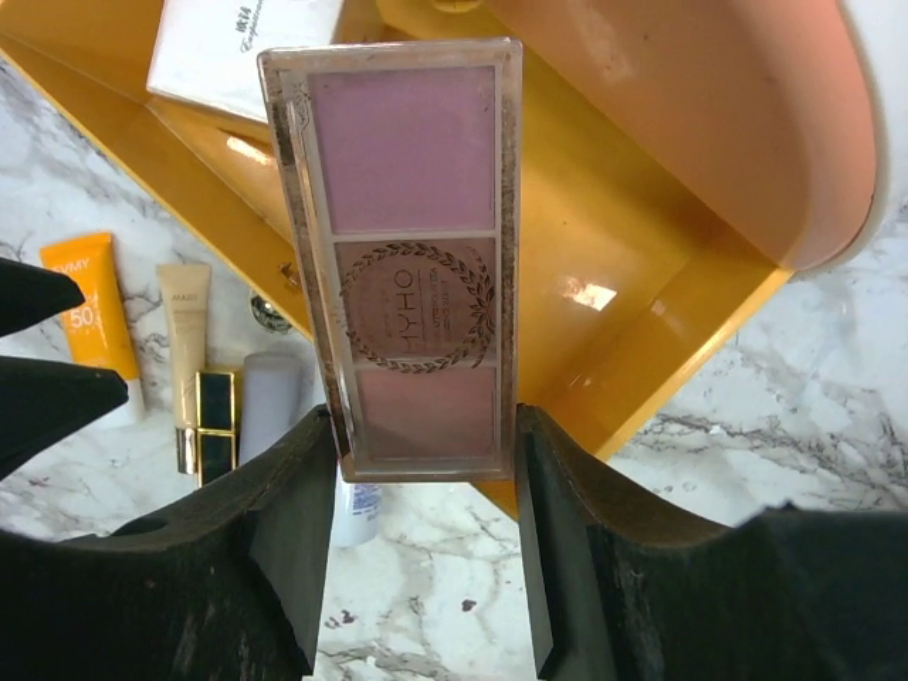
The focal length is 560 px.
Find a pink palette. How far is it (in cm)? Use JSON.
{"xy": [395, 135], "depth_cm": 10.1}
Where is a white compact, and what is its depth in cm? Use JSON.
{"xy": [209, 43], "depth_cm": 17.5}
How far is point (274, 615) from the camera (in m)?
0.08
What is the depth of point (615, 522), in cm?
7.3
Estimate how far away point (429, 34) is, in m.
0.21
